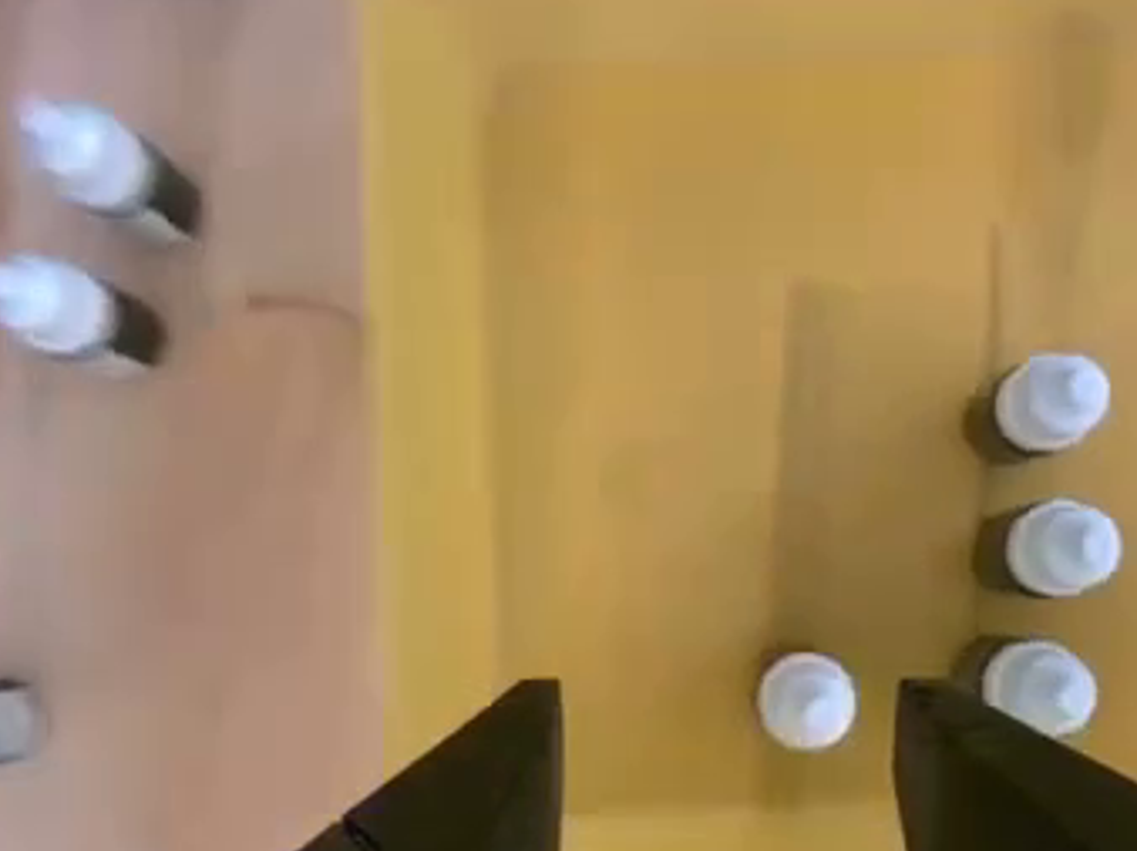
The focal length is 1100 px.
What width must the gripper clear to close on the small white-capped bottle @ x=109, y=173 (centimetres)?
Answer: 1.8 cm
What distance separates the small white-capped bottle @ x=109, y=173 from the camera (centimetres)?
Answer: 21.1 cm
